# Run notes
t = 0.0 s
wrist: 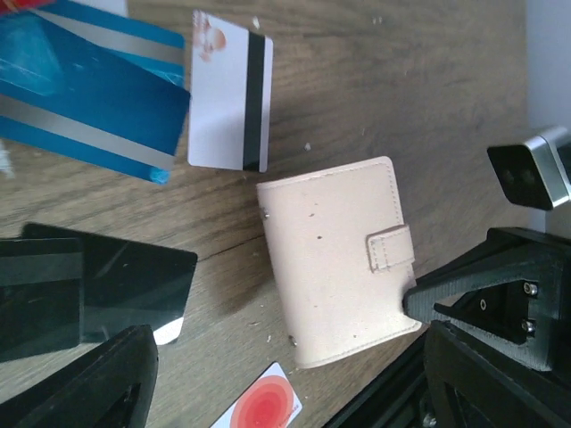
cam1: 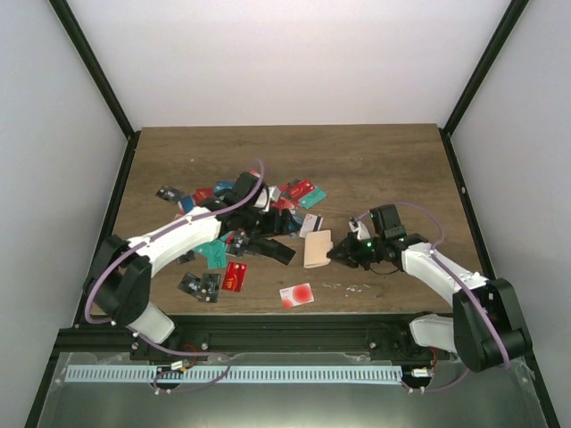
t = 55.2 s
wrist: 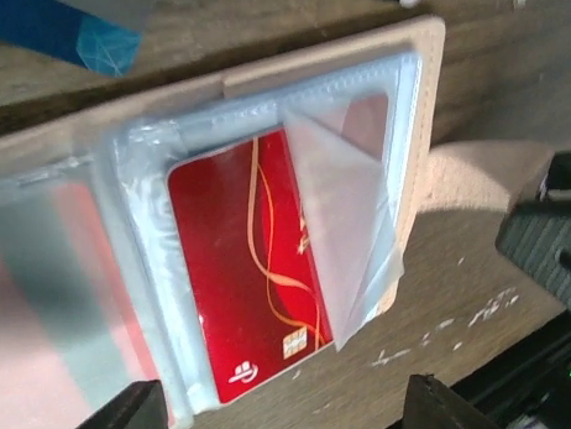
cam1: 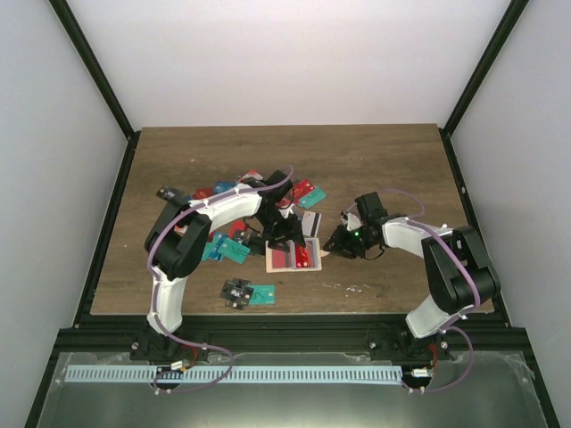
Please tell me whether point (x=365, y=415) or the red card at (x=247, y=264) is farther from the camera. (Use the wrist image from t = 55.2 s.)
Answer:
point (x=365, y=415)
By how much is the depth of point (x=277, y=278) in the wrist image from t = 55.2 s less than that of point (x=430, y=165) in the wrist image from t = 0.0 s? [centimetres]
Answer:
22.9 centimetres
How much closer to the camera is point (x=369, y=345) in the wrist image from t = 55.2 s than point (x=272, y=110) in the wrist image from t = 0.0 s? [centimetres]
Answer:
3.2 centimetres
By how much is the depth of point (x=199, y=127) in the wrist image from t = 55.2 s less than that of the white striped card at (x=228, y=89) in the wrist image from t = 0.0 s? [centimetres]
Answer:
11.8 centimetres
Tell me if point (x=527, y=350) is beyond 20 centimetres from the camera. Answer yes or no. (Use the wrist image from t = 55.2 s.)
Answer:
yes
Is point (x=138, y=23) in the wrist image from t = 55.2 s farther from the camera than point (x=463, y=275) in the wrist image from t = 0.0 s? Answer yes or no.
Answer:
no
